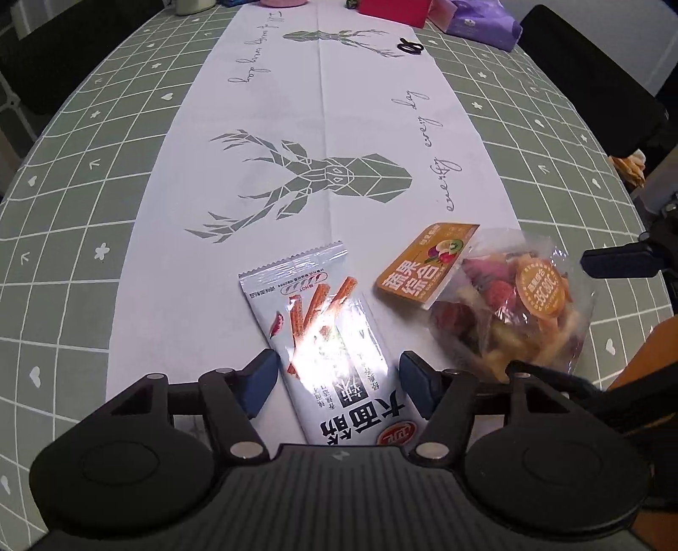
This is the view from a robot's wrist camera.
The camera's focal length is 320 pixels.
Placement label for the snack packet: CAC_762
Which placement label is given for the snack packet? CAC_762
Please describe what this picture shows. A black gripper is positioned over a snack packet and a clear bag of colourful snacks on a white runner with deer-head designs, which lies on a green-grey checked tablecloth.
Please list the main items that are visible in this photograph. Snack packet, clear bag of snacks, table runner, checked tablecloth, scissors, gripper
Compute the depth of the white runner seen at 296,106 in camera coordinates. 25.2 centimeters.
